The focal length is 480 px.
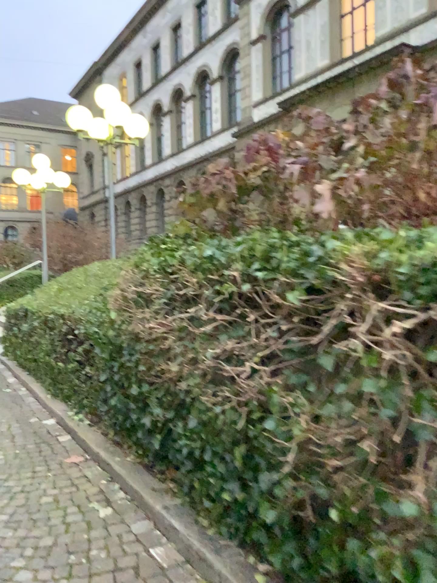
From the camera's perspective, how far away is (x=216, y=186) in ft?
10.5

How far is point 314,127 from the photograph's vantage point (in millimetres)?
3404

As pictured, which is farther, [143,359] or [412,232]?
[143,359]

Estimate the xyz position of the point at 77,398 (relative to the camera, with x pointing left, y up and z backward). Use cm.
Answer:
(132, -107, -453)

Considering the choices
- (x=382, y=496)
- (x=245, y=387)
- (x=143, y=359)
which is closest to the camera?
(x=382, y=496)

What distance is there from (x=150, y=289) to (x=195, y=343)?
2.30 ft

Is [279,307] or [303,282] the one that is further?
[279,307]

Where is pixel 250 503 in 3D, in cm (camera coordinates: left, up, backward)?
(-15, -99, -218)

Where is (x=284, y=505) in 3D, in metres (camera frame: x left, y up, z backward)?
(-0.28, -0.92, -2.01)

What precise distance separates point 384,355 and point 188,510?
1.50 metres

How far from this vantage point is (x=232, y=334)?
2.53 metres

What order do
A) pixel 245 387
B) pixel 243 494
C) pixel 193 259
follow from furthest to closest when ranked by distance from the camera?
pixel 193 259
pixel 243 494
pixel 245 387

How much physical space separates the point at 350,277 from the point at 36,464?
289 cm

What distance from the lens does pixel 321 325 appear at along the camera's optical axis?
74.6 inches

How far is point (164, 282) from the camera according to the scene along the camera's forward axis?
3143 millimetres

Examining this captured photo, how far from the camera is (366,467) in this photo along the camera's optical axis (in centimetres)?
165

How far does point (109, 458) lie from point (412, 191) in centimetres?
272

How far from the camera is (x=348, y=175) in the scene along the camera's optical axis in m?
2.79

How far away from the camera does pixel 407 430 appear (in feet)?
6.22

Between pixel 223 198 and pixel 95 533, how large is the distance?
224 centimetres

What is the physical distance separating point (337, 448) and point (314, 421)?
29 cm

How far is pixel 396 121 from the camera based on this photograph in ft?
8.42

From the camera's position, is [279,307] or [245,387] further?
[279,307]
